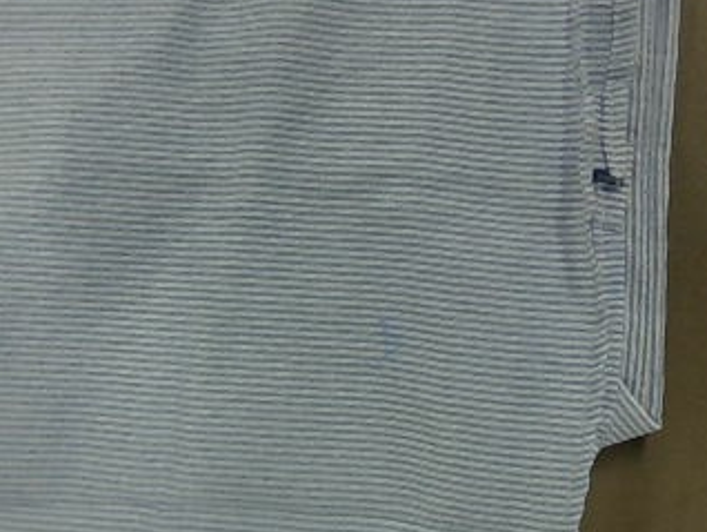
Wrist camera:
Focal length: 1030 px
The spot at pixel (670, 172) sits 313 mm from the camera.
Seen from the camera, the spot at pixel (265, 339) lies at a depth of 326 mm.
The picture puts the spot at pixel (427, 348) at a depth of 317 mm.
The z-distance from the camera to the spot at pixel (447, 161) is 321 mm.
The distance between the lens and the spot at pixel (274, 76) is 327 mm.
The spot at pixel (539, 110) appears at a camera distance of 316 mm.
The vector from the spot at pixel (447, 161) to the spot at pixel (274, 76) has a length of 60 mm.
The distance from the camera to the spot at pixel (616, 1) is 316 mm.
